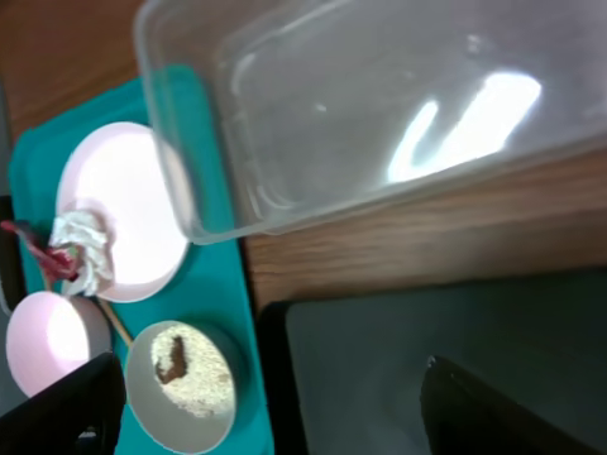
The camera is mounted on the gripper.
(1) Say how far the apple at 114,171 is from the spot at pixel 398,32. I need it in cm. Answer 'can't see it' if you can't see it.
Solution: can't see it
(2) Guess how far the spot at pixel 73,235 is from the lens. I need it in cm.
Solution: Somewhere near 41.5 centimetres.
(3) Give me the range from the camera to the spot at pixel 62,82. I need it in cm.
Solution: The camera is 46.9 centimetres from the spot at pixel 62,82.
